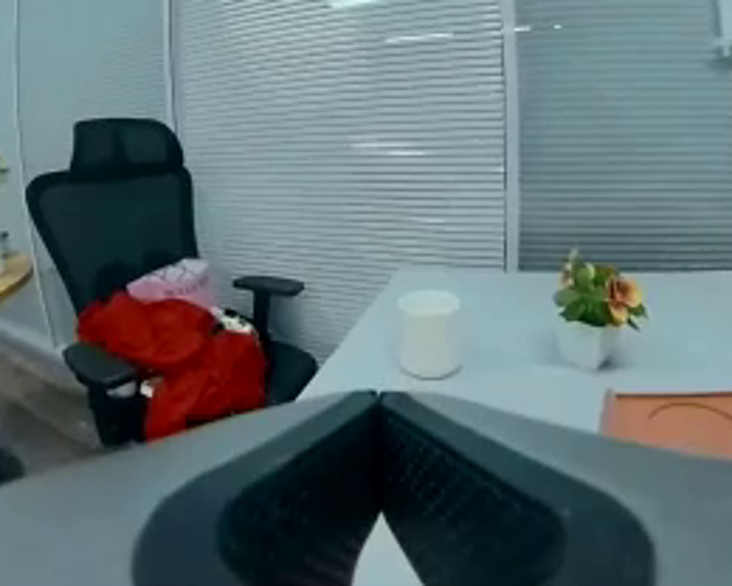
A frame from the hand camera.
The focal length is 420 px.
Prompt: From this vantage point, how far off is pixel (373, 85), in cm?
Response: Pixel (373, 85) is at a depth of 100.9 cm.

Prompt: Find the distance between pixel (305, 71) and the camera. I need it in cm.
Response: The camera is separated from pixel (305, 71) by 105.4 cm.

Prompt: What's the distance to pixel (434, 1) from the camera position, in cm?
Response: Looking through the camera, pixel (434, 1) is about 87.6 cm away.

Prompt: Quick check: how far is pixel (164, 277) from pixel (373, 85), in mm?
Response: In the real scene, pixel (164, 277) and pixel (373, 85) are separated by 777 mm, point to point.

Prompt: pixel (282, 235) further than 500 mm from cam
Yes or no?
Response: Yes

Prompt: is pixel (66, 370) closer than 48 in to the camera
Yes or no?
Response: No

